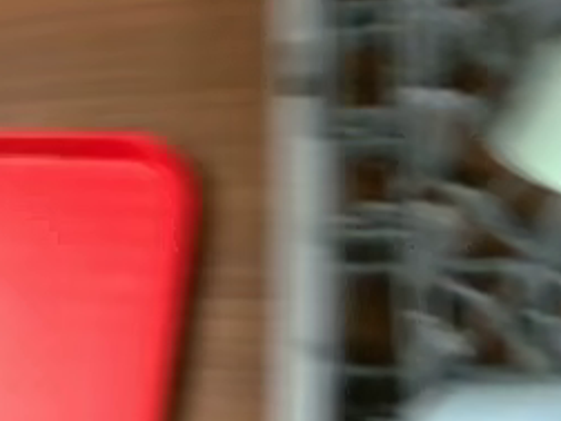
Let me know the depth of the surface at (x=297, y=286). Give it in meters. approx. 0.292 meters
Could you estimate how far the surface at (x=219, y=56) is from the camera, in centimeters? approx. 45.9 centimeters
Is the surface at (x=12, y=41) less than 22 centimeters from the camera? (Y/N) N
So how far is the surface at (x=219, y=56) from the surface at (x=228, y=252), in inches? approx. 5.2 inches
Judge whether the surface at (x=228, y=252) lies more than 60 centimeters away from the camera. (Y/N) N
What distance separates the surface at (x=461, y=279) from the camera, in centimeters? approx. 36.8 centimeters
